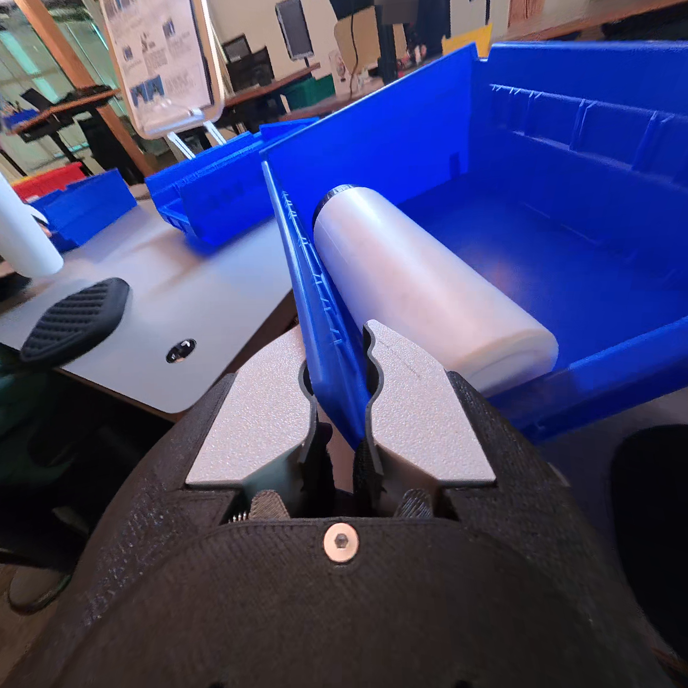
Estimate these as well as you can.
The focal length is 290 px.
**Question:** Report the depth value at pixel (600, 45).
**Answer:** 6.5 inches

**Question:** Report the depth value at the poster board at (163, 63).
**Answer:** 24.2 inches

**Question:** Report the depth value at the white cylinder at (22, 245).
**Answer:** 18.3 inches

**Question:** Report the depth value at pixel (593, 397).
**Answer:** 4.3 inches

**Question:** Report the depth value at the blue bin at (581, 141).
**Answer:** 7.5 inches

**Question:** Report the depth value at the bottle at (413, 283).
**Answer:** 5.8 inches

